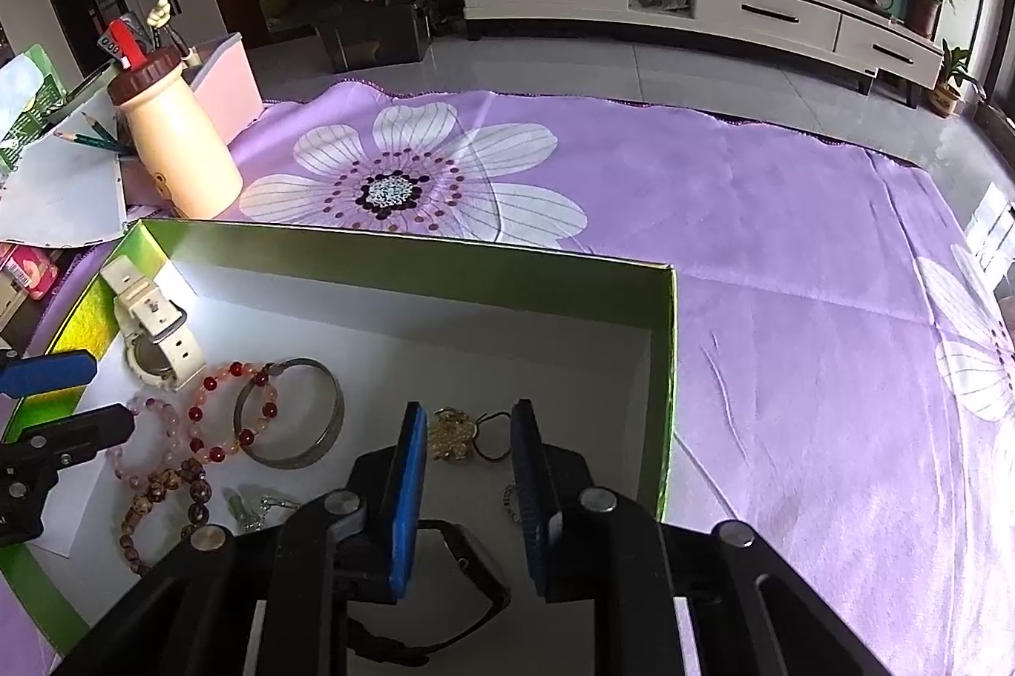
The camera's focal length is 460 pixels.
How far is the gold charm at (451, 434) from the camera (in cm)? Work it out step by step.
True span ≈ 2.2 cm
Endpoints: (449, 460), (454, 408)
Apparent span = √((454 − 449)² + (460 − 408)²) = 52 px
Depth = focal length × true span ÷ apparent span = 460 × 2.2 ÷ 52 = 19.5 cm
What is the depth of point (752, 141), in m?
0.303
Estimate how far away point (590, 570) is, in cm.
6.5
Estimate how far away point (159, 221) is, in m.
0.205
